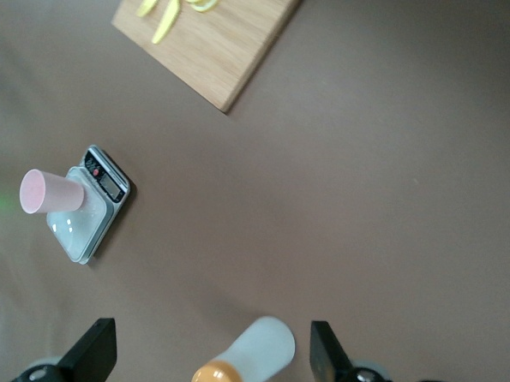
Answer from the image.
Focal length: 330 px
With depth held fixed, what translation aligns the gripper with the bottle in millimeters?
20 right; 131 down
